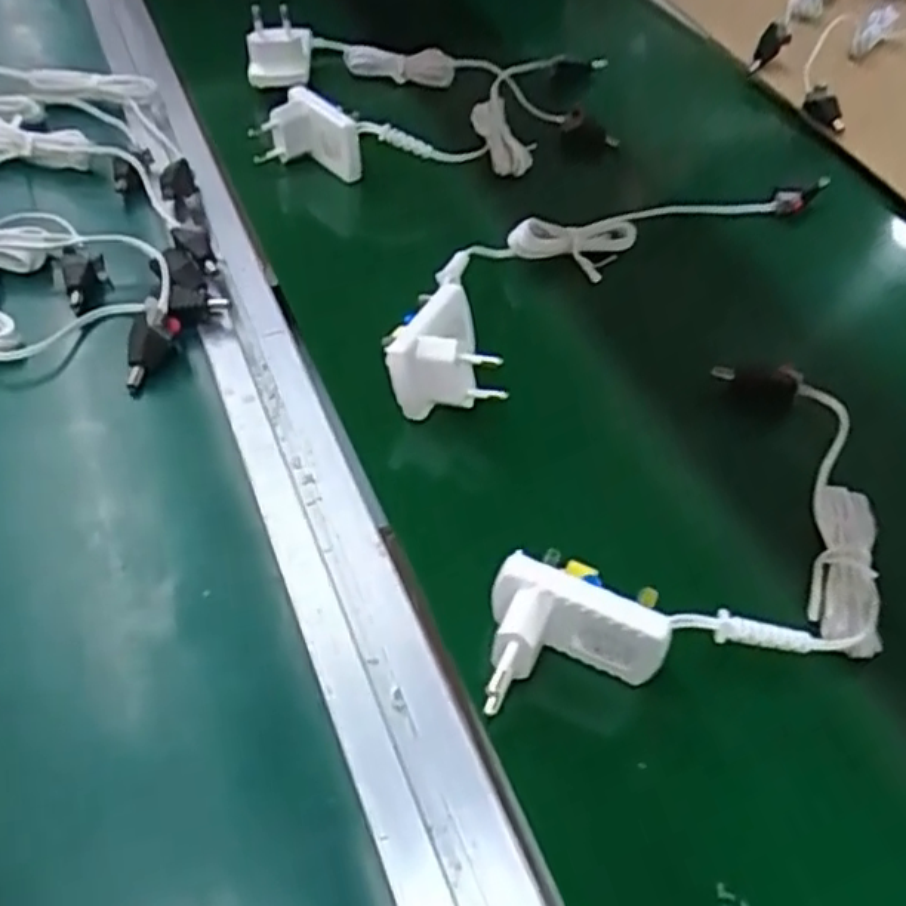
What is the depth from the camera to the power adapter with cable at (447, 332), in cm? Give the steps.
Opposite edges: (417, 422), (783, 188)
Actual span across the line of sight ≈ 22.7 cm
Span in the image = sqrt((783 - 417)^2 + (422 - 188)^2) = 434 px
Focal length ≈ 870 px
Distance from the camera = focal length * actual span / span in the image = 870 * 22.7 / 434 = 45.5 cm
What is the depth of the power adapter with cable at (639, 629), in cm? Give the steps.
Opposite edges: (491, 588), (878, 588)
Actual span across the line of sight ≈ 14.7 cm
Span in the image = 878 - 491 = 387 px
Distance from the camera = focal length * actual span / span in the image = 870 * 14.7 / 387 = 33.0 cm
